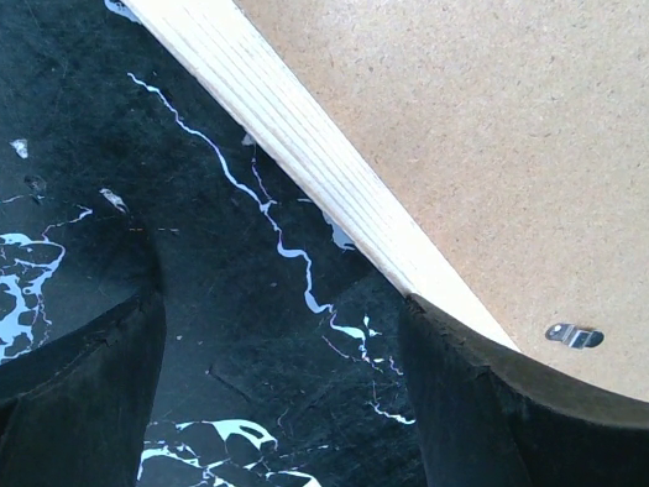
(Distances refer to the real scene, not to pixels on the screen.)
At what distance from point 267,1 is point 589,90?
8.9cm

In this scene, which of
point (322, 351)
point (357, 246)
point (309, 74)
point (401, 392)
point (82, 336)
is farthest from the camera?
point (401, 392)

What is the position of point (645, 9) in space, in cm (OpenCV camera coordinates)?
(8.0, -5.8, 13.7)

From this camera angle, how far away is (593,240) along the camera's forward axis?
0.572ft

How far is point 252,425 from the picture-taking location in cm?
18.9

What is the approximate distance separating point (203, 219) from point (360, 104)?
0.050 meters

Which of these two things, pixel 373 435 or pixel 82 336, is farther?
pixel 373 435

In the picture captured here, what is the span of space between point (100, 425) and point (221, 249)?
0.061 m

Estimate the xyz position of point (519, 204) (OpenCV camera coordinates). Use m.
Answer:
(0.056, -0.011, 0.159)

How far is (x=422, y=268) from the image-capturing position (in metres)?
0.160

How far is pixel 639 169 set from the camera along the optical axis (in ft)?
0.538

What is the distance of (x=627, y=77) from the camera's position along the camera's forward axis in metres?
0.146

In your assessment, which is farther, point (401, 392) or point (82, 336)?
point (401, 392)

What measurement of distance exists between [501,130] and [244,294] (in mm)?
85

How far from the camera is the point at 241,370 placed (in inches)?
6.82

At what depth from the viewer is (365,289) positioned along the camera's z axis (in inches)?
6.71

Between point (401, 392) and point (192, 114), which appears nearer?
point (192, 114)

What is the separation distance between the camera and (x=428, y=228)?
155 mm

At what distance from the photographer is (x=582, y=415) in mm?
68

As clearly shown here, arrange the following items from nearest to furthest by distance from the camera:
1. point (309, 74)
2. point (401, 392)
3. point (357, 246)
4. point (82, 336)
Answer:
point (82, 336)
point (309, 74)
point (357, 246)
point (401, 392)

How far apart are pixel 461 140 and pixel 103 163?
91mm

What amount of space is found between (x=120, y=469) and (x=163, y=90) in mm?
84

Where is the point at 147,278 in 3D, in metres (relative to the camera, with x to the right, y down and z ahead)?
(-0.049, 0.010, 0.145)
